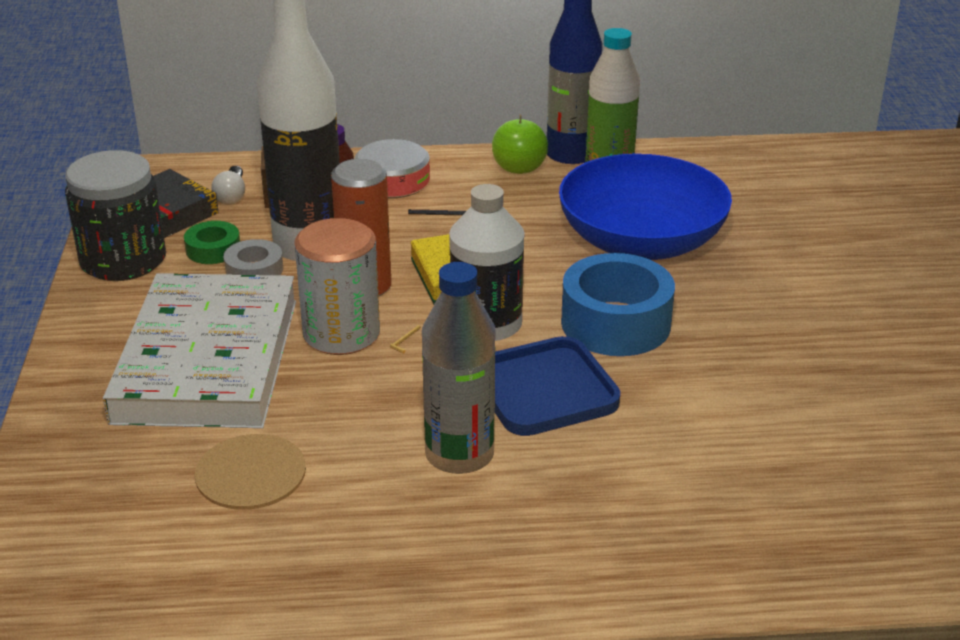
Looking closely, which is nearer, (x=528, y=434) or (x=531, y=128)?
(x=528, y=434)

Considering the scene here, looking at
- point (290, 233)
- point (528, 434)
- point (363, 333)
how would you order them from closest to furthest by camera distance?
point (528, 434) < point (363, 333) < point (290, 233)

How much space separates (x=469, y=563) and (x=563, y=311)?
328 millimetres

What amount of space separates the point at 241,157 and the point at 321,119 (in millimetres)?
299

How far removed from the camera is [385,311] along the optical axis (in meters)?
1.324

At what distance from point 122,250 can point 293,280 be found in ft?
0.564

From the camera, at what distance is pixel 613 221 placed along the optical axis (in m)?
1.459

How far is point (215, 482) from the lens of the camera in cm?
111.0

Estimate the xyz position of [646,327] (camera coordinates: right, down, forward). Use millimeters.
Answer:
(155, 7, 1250)

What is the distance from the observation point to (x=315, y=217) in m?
1.373

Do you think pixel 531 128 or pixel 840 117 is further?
pixel 840 117

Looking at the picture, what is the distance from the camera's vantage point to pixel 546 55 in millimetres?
1894

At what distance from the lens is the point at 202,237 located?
1.422m

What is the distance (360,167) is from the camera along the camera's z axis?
1.287 meters

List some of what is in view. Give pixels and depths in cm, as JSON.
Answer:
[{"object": "bottle", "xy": [613, 99], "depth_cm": 147.0}]

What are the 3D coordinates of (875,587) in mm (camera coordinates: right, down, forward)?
(300, 203, 1018)

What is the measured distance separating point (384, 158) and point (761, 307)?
1.509ft

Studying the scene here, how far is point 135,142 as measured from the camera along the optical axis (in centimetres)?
316.3
